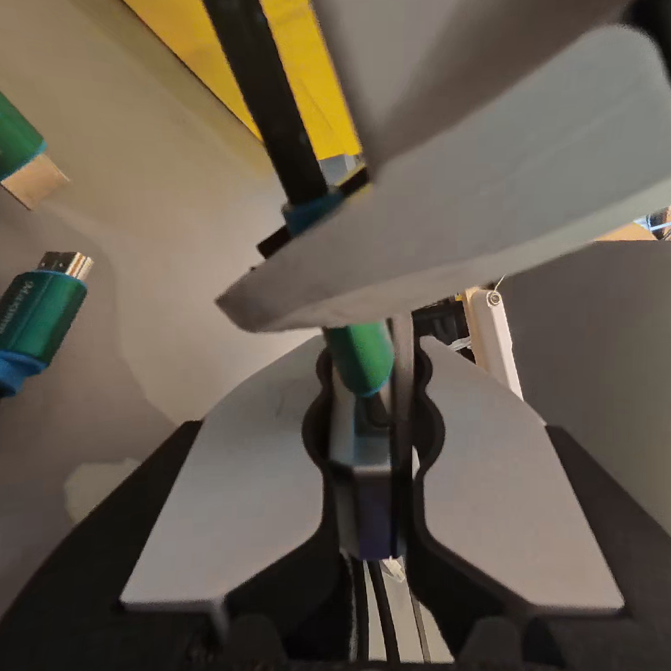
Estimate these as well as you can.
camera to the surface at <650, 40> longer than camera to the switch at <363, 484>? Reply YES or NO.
NO.
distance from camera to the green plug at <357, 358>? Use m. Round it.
I'd say 0.08 m.
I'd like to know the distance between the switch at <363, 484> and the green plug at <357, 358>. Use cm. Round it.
roughly 3 cm
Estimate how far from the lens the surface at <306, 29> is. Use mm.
Around 253 mm.
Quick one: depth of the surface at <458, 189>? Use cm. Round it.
Maybe 4 cm.
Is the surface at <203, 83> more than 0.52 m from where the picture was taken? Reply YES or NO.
NO.
